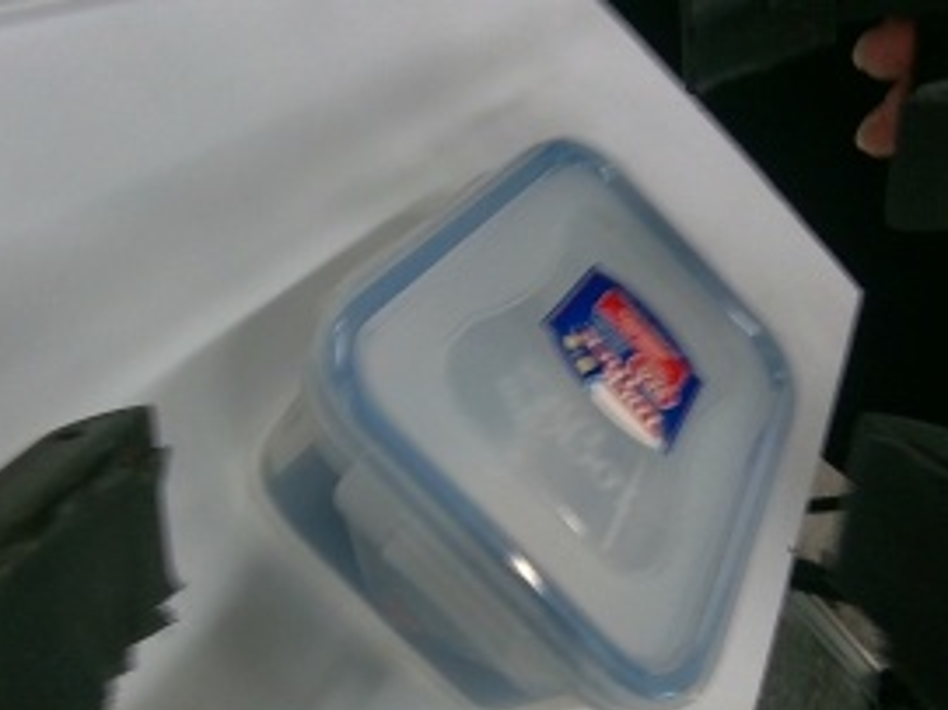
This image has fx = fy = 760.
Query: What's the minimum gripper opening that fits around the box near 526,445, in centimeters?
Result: Approximately 9.2 cm
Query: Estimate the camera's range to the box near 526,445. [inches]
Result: Approximately 5.3 in
